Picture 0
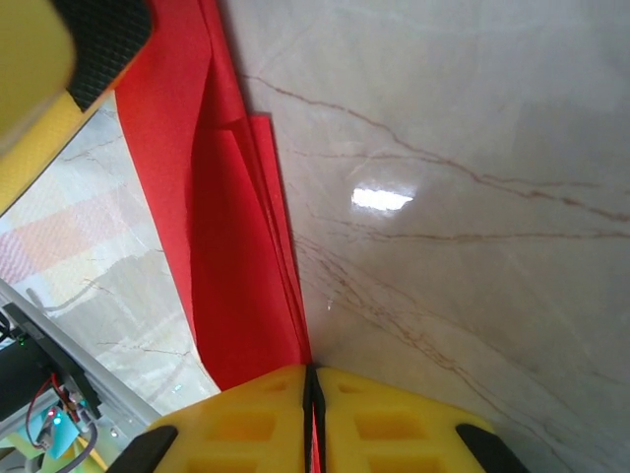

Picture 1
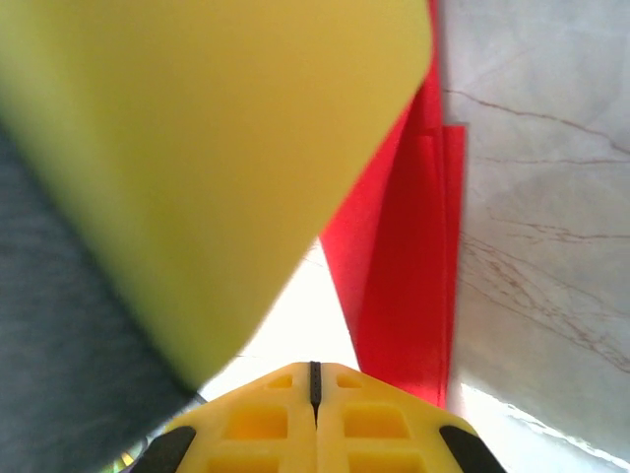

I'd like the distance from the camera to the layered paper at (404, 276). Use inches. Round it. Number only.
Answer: 4
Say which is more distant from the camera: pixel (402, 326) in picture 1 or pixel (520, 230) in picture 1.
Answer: pixel (402, 326) in picture 1
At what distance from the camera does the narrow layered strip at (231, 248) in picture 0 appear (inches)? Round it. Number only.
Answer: 3
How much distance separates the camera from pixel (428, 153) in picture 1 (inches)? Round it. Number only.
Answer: 3
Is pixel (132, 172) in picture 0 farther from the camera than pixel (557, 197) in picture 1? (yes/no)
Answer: Yes.
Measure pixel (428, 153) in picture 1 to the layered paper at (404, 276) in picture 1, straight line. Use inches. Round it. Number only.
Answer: 1
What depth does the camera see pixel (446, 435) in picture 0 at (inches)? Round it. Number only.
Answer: 2
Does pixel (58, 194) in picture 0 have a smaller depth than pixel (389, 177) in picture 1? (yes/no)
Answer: No.
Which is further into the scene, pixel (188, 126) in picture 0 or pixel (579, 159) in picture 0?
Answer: pixel (188, 126) in picture 0
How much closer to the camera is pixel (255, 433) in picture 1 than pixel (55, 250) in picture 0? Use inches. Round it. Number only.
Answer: 5
